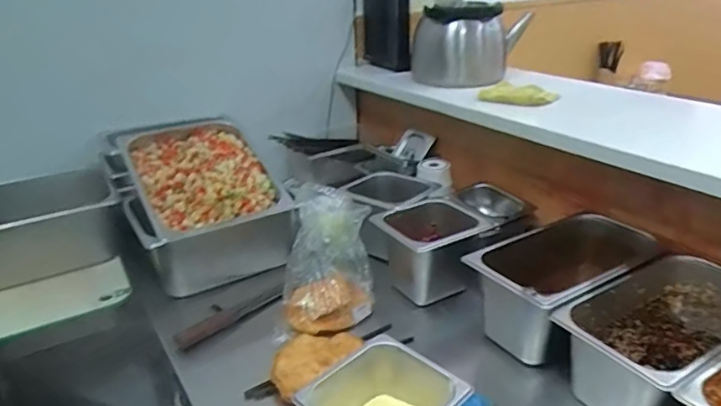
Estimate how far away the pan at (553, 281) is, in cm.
94.2
